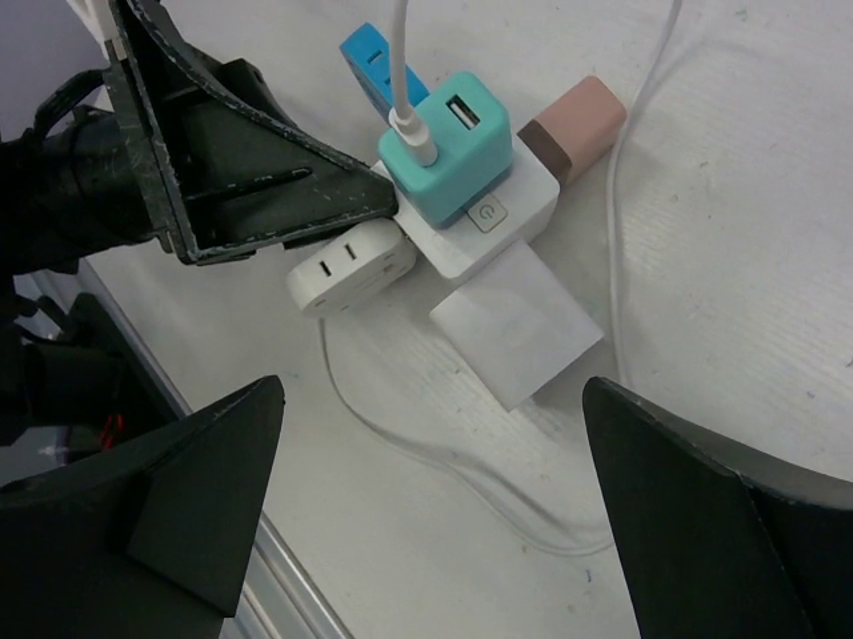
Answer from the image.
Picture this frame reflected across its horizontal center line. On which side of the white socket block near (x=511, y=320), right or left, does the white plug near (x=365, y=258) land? Left.
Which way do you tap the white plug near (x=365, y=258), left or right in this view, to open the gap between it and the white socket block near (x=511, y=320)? Left.
